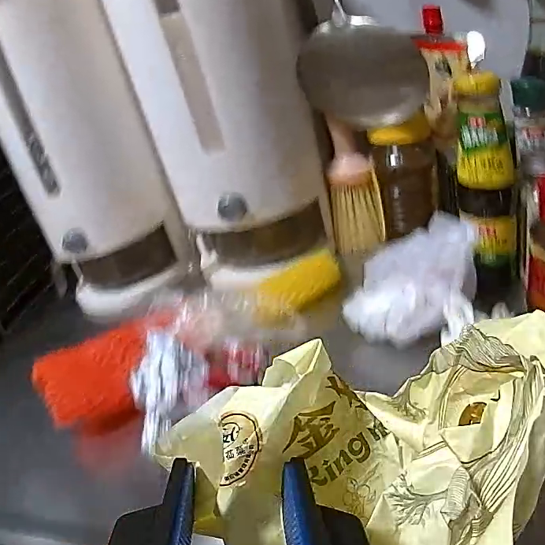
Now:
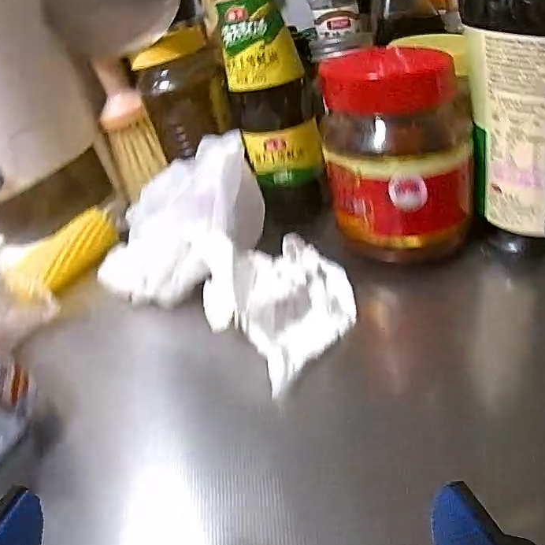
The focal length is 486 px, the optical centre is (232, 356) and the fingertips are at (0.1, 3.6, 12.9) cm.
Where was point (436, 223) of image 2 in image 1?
out of view
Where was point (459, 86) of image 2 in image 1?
out of view
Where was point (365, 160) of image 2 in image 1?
out of view
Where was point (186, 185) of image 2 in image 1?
[429, 255]
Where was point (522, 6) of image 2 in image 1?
out of view
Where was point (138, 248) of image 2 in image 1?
[381, 296]
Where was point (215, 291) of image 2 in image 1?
[449, 343]
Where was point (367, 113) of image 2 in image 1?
out of view
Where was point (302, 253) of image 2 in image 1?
[515, 324]
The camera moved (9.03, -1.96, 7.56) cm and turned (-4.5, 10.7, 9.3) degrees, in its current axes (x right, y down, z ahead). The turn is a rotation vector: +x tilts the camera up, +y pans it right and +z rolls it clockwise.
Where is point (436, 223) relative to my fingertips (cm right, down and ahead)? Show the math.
In image 1: out of view, so can't triangulate
Depth by eye ≈ 22.9 cm
Right of the camera ≈ 10.6 cm
Down from the camera ≈ -6.9 cm
From the fingertips = (right, down, depth) - fingertips = (10.6, -6.9, 22.9) - (0.1, 3.6, 12.9) = (10.5, -10.5, 10.0) cm
Would closing now pinch that exact spot? no
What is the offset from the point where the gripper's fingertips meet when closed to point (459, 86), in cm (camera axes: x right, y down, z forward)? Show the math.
In image 1: out of view, so can't triangulate
Depth by eye ≈ 19.6 cm
Right of the camera ≈ 11.3 cm
Down from the camera ≈ -13.5 cm
From the fingertips = (right, down, depth) - fingertips = (11.3, -13.5, 19.6) - (0.1, 3.6, 12.9) = (11.2, -17.1, 6.7) cm
Would closing now pinch that exact spot? no
